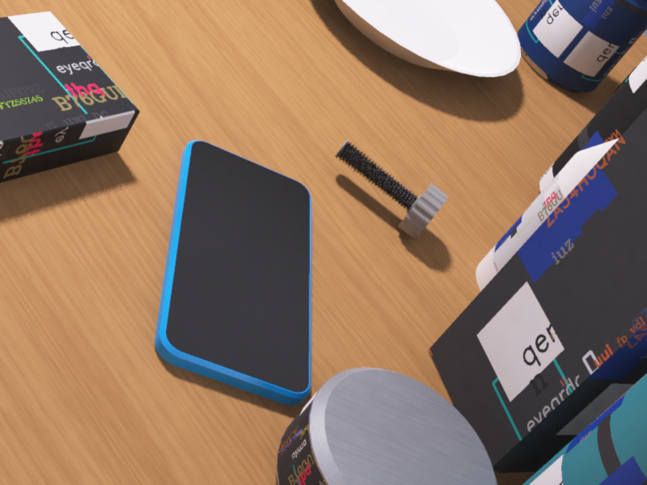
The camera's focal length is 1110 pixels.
estimated depth of the phone near 238,276 ... 48.3 cm
spatial distance point 487,262 to the bolt near 413,205 ... 5.1 cm
the bolt near 413,205 depth value ... 57.6 cm
greater camera distance (point 113,96, point 441,37) ... point 441,37
range point 319,373 to the phone near 238,276 ... 5.5 cm
point 319,373 depth from viewpoint ... 47.9 cm
point 628,274 z distance from camera ... 43.4 cm
